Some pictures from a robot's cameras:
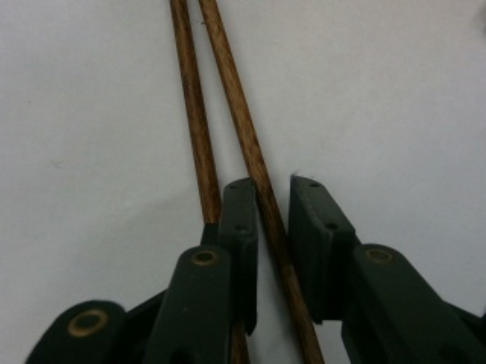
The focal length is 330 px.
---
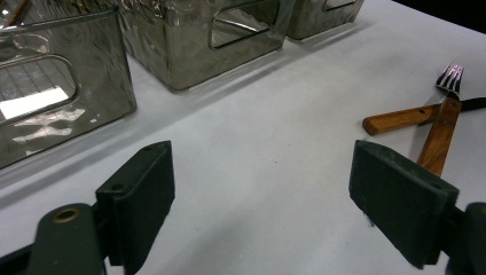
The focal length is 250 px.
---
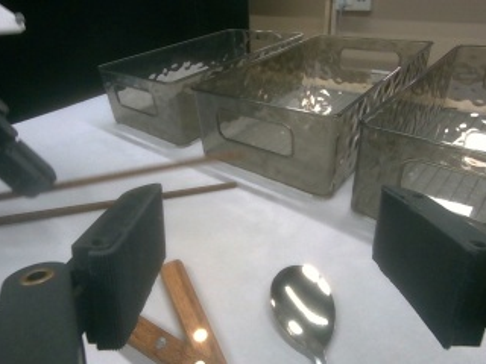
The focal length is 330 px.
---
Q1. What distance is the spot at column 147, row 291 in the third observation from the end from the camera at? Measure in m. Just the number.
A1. 0.108

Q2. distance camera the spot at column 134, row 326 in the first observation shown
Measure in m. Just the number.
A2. 0.058

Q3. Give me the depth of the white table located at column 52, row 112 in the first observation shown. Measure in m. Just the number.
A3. 0.114

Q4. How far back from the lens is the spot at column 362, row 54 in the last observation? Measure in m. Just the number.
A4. 0.477

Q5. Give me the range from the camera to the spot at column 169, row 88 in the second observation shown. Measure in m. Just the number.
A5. 0.214

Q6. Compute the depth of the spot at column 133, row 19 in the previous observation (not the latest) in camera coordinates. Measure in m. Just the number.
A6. 0.194

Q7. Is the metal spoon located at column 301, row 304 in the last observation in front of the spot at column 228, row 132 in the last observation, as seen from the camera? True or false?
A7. True.

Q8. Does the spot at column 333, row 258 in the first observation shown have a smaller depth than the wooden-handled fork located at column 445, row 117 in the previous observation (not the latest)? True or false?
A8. True.

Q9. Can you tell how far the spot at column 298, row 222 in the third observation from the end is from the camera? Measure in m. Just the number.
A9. 0.087

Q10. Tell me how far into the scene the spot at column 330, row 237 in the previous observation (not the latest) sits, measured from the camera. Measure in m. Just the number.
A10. 0.144

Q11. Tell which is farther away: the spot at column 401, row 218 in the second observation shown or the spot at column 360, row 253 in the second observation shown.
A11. spot at column 360, row 253 in the second observation shown

